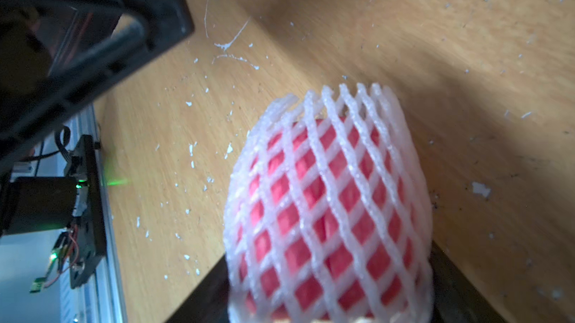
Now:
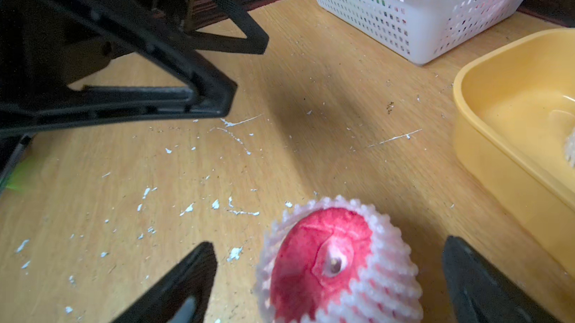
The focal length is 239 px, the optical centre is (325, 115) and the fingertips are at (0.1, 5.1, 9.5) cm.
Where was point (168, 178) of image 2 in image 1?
[200, 129]
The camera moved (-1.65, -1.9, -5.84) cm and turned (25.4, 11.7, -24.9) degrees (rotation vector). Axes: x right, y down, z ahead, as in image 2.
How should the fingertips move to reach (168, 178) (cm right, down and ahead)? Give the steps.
In image 1: (200, 129)
Lens distortion: small
Without the rotation = (200, 129) rotated by (-25.4, -11.7, 24.9) degrees = (97, 169)
Parallax in x = 97 − 168 = -71 px
Pixels from centre = 97 − 325 = -228 px
Depth = (focal length × move right − pixels from centre × move ahead) ÷ parallax = (239 × (-1.65) − (-228) × (-5.84)) ÷ (-71) = (-394.35 − 1331.52) ÷ (-71) = -1725.87 ÷ (-71) = 24.3 cm
Right of the camera ≈ -16.1 cm
Down from the camera ≈ 5.9 cm
From the fingertips = (right, down, depth) − fingertips = (-16.1, 5.9, 24.3) − (0.1, 5.1, 9.5) = (-16.2, 0.8, 14.8) cm
If I closed now, would that point be between the fingertips? no
